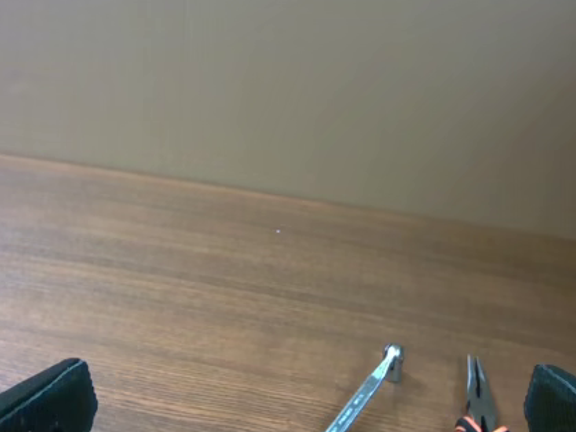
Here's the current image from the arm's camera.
> Compute the norm of the vector from the spot at (x=308, y=319) to the spot at (x=139, y=123). (in cm) Return JSON.
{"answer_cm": 39.0}
> is the spot at (x=140, y=66) behind the spot at (x=308, y=319) depth-wise
Return JSON.
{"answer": true}
> what depth is the spot at (x=139, y=123) at
(in cm) Return JSON.
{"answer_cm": 63.3}
> the camera and the spot at (x=228, y=263) less than 29 cm apart? Return JSON.
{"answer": false}
> farther from camera: the spot at (x=190, y=424) or the spot at (x=252, y=41)? Return JSON.
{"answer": "spot at (x=252, y=41)"}
